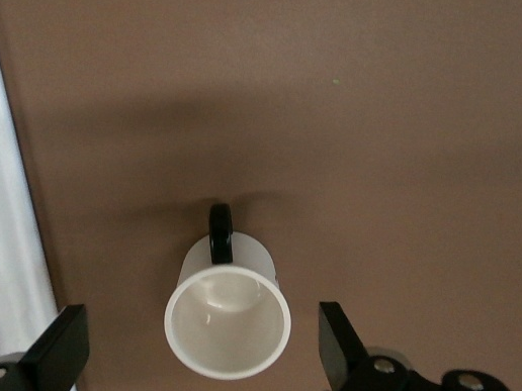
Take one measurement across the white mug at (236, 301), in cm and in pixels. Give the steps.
True size ≈ 9.4 cm
Edges: (180, 273), (289, 327)
Size in the image = √((289 − 180)² + (327 − 273)²) = 122 px
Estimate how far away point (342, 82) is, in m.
0.338
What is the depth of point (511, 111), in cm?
34.1
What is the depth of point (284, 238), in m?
0.370
